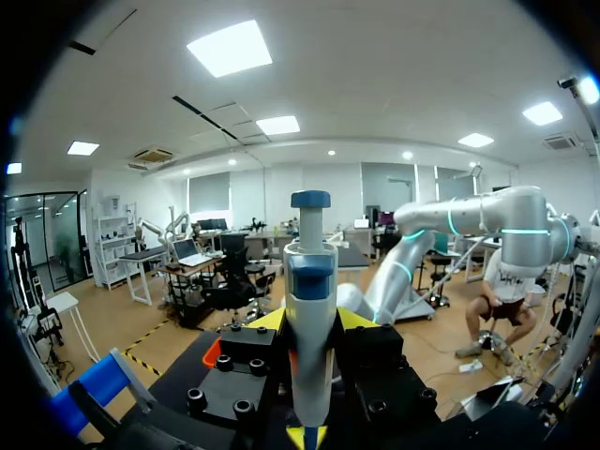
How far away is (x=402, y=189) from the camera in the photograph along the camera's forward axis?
200.31 inches

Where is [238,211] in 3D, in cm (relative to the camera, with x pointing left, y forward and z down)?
(199.6, 534.3, -65.2)

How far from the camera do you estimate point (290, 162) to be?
16.349ft

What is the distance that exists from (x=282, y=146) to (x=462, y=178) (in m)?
5.475

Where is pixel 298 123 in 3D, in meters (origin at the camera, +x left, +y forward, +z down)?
(0.172, 2.788, -1.753)

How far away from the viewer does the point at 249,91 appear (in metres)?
1.729

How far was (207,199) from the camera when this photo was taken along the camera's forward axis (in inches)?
210.47

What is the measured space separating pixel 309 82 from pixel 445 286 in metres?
3.504

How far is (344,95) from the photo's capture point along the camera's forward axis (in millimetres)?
1936

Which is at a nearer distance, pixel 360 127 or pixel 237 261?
pixel 237 261

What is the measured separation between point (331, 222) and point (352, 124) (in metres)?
2.773

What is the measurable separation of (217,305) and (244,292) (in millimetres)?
281

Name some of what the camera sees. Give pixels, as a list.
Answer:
- pipette [309, 309]

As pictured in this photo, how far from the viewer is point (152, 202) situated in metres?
4.089

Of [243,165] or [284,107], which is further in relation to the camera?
[243,165]

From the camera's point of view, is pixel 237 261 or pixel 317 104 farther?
pixel 317 104

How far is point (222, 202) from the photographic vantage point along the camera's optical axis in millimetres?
5334

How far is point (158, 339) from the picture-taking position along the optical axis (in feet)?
4.847
